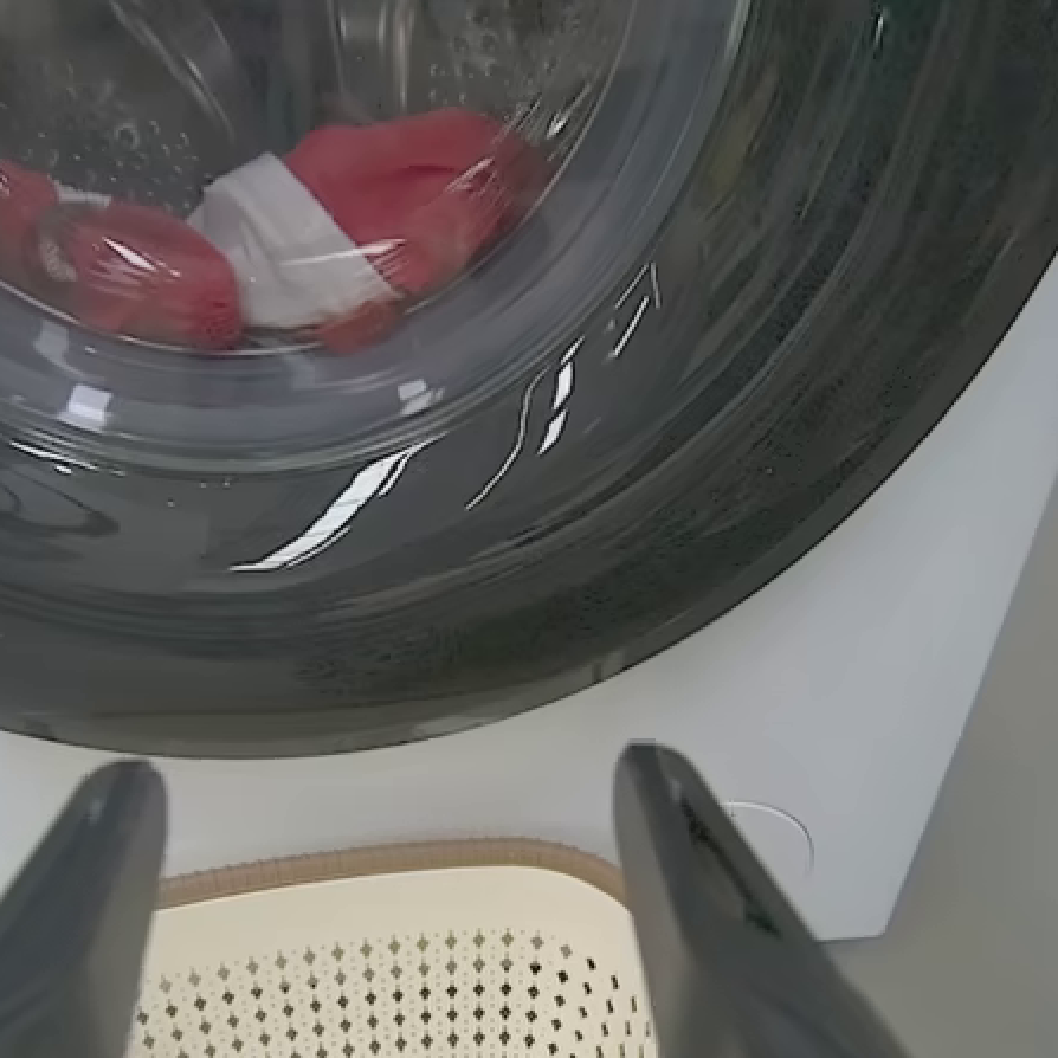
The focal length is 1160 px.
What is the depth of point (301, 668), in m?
0.381
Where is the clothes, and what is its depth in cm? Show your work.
Location: (396, 183)
Edge pixels: (9, 276), (519, 214)
Size in the image = sqrt((519 - 9)^2 + (276 - 214)^2) = 514 px
True size ≈ 18.7 cm
Distance from the camera = focal length * true size / size in the image = 1160 * 18.7 / 514 = 42.2 cm
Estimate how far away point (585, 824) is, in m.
0.497
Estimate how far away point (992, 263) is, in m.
0.312
